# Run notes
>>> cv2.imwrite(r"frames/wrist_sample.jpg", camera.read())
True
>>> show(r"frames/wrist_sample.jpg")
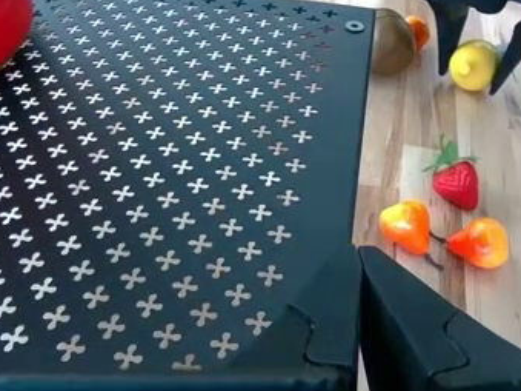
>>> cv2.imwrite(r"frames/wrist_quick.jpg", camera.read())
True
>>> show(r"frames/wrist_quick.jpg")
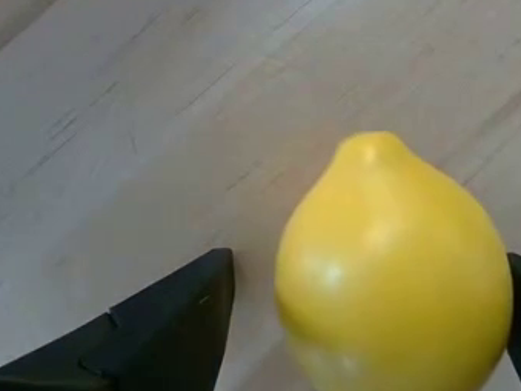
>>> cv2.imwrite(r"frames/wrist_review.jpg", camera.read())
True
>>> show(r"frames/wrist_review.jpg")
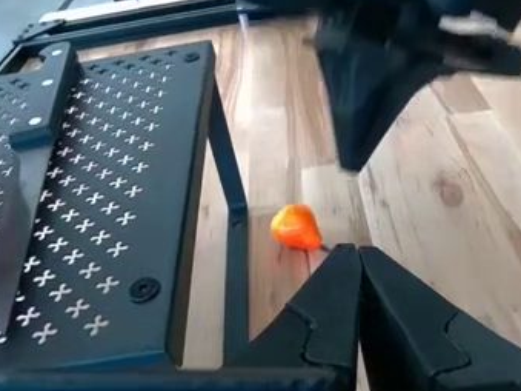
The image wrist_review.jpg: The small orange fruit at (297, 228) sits 33.3 cm from the camera.
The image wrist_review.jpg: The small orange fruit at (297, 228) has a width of 3.3 cm.
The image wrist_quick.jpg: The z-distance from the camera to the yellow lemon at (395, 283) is 7.6 cm.
